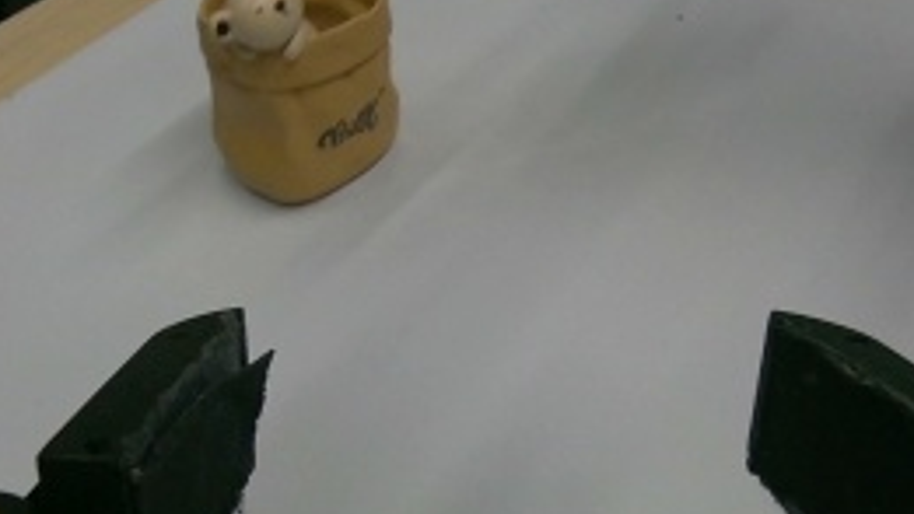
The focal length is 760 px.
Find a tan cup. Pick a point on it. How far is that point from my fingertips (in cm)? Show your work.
Where the fingertips would meet: at (502, 362), depth ≈ 11.4 cm
Tan cup: at (306, 110), depth ≈ 30.3 cm
Forward = object depth − fingertip depth = 30.3 − 11.4 = 18.9 cm
Right of the fingertips ≈ -6.2 cm
Down from the fingertips ≈ -8.8 cm
Total distance = √(forward² + right² + down²) = √(18.9² + (-6.2)² + (-8.8)²) = 21.8 cm
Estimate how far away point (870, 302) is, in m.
0.305
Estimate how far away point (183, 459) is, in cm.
7.7
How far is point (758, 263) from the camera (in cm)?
31.8
